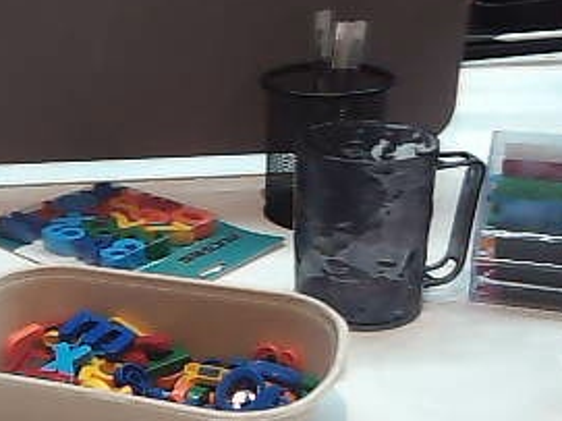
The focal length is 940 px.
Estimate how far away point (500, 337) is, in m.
0.50
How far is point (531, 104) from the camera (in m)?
0.93
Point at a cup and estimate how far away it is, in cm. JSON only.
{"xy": [361, 171], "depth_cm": 48.0}
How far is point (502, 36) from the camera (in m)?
1.15
